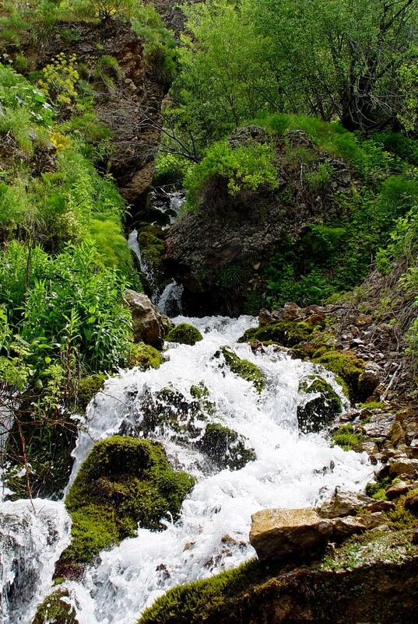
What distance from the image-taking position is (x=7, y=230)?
6680 millimetres

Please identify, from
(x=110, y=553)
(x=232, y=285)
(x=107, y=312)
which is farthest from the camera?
(x=232, y=285)

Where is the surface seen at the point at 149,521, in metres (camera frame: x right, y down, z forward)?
(-0.50, 1.77, 3.79)

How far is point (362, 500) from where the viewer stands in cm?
301

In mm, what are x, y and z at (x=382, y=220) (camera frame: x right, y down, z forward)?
(3630, -1912, 9422)

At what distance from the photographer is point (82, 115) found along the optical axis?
12531mm

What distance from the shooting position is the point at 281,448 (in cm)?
479

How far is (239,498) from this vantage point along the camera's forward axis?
12.6 feet

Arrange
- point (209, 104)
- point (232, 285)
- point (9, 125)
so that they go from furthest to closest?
point (209, 104) → point (232, 285) → point (9, 125)

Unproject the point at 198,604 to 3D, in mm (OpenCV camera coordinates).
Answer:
(-63, 1691, 2600)

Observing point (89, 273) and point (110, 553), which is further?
point (89, 273)

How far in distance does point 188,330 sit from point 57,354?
2984 millimetres

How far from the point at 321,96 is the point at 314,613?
13.8 meters

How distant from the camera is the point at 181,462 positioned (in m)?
4.44

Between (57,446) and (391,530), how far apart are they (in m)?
3.22

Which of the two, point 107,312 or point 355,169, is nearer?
point 107,312

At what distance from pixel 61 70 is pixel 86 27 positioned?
2261mm

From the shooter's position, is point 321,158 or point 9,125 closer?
point 9,125

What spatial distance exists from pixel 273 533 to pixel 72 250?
5528 millimetres

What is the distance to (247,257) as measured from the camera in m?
9.75

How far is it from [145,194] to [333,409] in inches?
405

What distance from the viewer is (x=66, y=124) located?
11109mm

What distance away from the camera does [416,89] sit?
8.94 m
